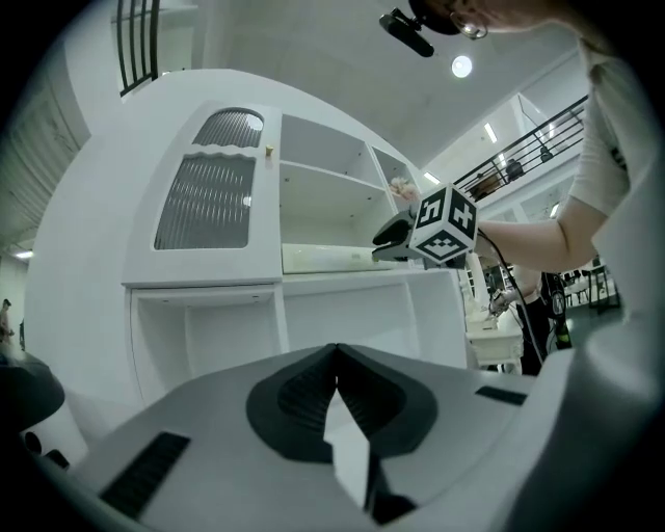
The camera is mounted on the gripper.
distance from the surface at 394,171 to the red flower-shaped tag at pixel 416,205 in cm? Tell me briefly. I don't see any red flower-shaped tag in this image.
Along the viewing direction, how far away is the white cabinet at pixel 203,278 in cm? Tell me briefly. I'd say 21 centimeters.
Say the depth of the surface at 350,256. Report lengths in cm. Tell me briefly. I'd estimate 36 centimeters.
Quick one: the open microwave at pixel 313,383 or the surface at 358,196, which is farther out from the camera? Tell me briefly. This photo doesn't show any open microwave.
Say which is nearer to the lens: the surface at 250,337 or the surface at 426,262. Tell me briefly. It's the surface at 426,262.
